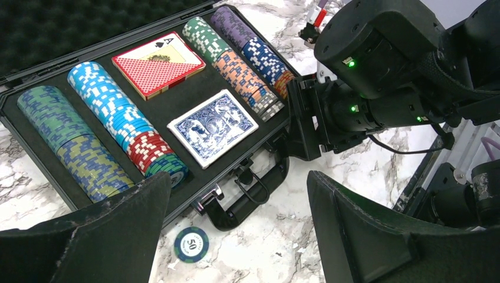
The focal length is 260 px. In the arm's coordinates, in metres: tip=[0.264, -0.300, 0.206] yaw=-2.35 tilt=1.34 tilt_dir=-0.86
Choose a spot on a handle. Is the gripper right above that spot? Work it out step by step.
Handle: at (226, 219)
Spot straight below the gripper: (199, 226)
Error right in the image: about 0.029 m
Error up in the image: about 0.005 m
Image right, in the arm's axes = (cos(yaw), sin(yaw)) = (cos(-2.35), sin(-2.35)) = (-0.703, -0.711)
Image up, in the arm's axes = (-sin(yaw), cos(yaw)) = (0.711, -0.703)
Move = error right * image right + error up * image up = 0.029 * (-0.703, -0.711) + 0.005 * (0.711, -0.703) = (-0.017, -0.024) m
Target = tip + move = (0.264, -0.300) + (-0.017, -0.024) = (0.247, -0.324) m
Length of the move = sqrt((-0.017)^2 + (-0.024)^2) = 0.029 m
Lined up (within 0.02 m)? 0.029 >= 0.02, so no
